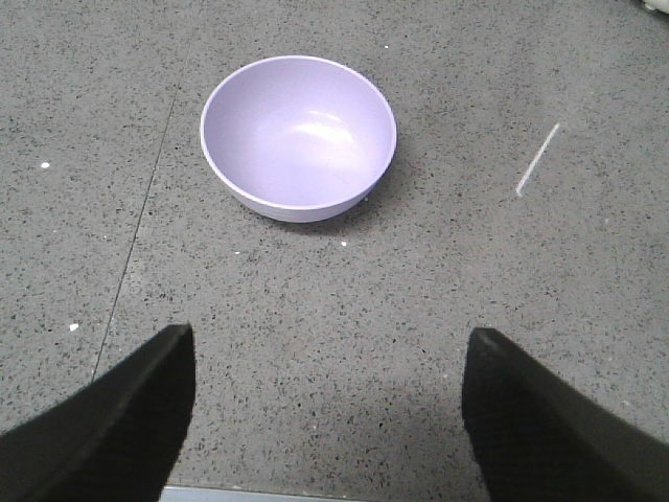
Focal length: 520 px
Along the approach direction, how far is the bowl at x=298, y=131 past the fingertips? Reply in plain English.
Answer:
For the fingertips to be even with the bowl at x=298, y=131, the arm must advance 302 millimetres.
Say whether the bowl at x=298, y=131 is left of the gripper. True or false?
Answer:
True.
